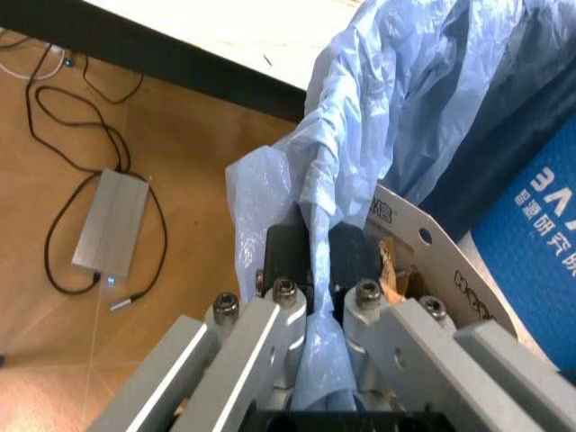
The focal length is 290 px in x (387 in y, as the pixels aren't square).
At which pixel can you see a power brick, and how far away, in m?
(110, 224), 0.814 m

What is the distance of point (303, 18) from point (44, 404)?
0.80m

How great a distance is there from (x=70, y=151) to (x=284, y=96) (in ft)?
2.97

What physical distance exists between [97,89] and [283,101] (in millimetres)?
1031

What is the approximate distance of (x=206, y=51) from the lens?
0.726 feet

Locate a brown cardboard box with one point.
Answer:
(423, 261)

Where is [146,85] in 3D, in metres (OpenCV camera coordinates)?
(-0.539, -0.388, 1.118)

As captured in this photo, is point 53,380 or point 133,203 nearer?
point 53,380

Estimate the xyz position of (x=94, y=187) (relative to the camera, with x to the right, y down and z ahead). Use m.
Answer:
(-0.577, -0.071, 0.873)

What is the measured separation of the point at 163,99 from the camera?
1133 millimetres

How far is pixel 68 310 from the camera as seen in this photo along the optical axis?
0.72 m

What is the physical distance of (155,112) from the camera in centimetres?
109.1

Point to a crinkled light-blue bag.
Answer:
(405, 90)

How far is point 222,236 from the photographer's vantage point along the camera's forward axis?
3.350 ft

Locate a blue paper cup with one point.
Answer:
[530,243]

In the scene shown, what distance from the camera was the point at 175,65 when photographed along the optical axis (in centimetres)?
22.8

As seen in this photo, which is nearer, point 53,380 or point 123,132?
point 53,380

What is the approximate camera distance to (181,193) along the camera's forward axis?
1009mm

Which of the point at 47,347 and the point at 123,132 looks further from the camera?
the point at 123,132

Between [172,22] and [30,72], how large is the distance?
104.3 centimetres

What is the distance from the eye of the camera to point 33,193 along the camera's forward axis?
789 millimetres
